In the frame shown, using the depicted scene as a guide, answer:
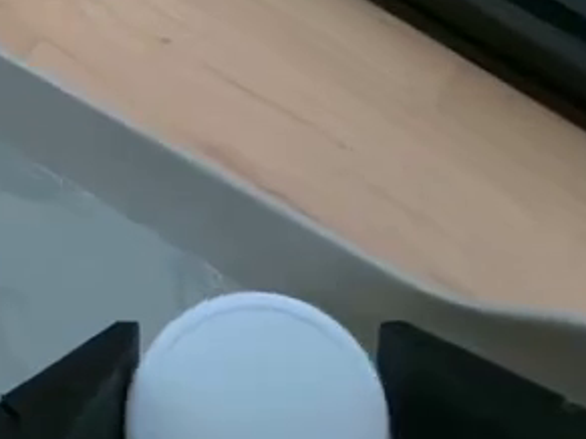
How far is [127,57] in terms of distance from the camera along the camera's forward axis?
7.01 inches

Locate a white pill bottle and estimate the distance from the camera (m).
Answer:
(256, 423), 0.086 m

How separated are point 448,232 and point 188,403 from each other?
0.101 metres

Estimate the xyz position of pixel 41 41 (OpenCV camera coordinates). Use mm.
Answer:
(-72, -51, 178)

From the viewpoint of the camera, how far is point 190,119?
6.85 inches

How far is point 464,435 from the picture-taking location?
0.082 meters

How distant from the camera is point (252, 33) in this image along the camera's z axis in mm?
183

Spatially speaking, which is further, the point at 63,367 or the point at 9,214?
the point at 9,214

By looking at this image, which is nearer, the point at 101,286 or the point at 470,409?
the point at 470,409

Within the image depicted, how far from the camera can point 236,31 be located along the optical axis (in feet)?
0.599

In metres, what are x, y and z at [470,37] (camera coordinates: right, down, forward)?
(0.045, -0.048, 0.181)

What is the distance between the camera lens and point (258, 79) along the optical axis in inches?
7.04

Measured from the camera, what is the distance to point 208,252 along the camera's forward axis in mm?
161

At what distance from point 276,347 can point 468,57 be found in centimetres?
12.2

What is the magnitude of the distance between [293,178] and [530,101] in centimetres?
6.6

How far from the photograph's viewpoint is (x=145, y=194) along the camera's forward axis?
0.521ft

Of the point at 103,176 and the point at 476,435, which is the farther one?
the point at 103,176
